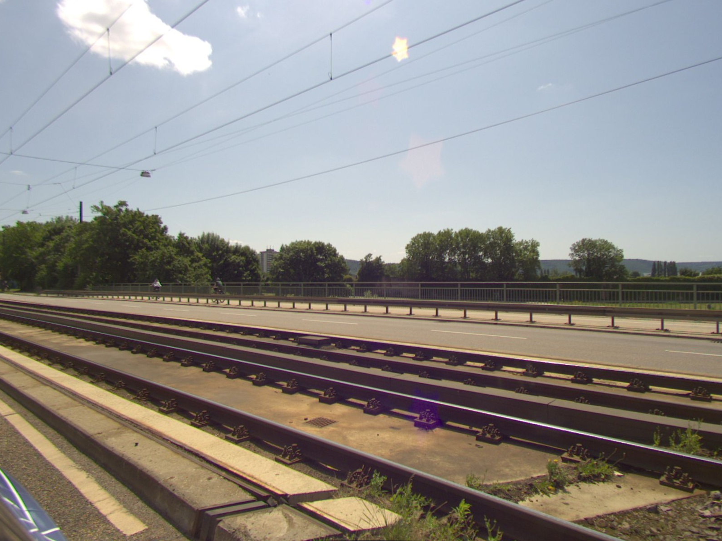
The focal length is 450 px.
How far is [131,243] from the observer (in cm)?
5478

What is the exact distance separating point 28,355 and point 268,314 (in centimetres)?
1588

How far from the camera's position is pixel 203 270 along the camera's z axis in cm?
5954

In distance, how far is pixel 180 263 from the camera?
54.0 metres

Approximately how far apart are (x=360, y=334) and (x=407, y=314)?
902 cm

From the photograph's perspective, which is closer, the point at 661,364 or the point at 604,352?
the point at 661,364

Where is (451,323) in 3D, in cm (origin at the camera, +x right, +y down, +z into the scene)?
(360, 205, 1776)

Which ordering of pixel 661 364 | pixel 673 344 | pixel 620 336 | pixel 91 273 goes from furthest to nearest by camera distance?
pixel 91 273 > pixel 620 336 > pixel 673 344 > pixel 661 364

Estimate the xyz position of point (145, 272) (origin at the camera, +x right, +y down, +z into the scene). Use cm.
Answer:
(-2533, 30, 5355)

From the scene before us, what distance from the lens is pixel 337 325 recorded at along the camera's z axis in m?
17.4

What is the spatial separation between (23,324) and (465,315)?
51.8 ft

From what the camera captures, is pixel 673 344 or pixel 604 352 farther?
pixel 673 344

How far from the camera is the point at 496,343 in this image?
11819mm

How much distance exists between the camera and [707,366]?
832 centimetres

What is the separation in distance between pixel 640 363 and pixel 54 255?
84825mm

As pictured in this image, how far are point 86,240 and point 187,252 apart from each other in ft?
43.0

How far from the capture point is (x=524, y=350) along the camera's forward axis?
33.2 ft

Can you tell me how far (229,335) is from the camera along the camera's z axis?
12.5 m

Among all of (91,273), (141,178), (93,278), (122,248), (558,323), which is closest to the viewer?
(558,323)

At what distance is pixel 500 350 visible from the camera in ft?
33.8

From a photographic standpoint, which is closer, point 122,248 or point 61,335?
point 61,335

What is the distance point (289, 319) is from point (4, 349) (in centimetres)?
1190

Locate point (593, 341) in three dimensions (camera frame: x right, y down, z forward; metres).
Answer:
(6.60, 1.98, 12.62)
